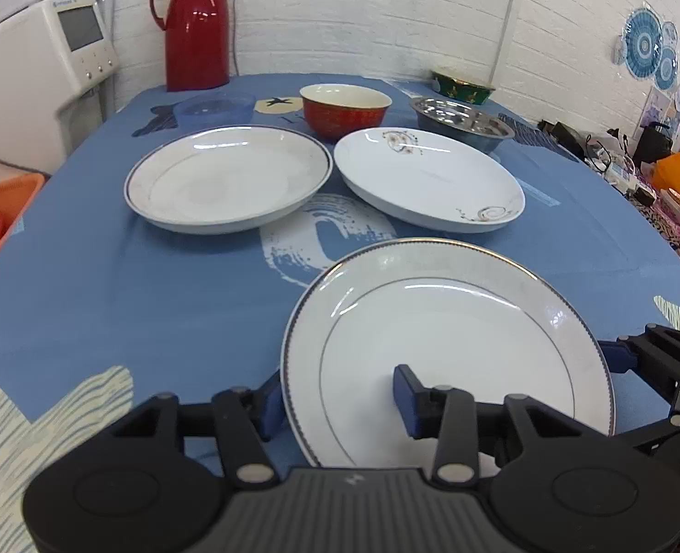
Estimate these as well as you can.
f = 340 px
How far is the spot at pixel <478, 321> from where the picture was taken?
18.8 centimeters.

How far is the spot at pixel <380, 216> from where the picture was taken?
27.4 centimeters.

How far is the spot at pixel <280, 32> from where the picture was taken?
61.1 centimeters.

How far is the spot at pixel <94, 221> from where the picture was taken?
24.2 centimeters.

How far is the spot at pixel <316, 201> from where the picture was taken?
28.2 centimeters.

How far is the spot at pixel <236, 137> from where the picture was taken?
31.8 centimeters.

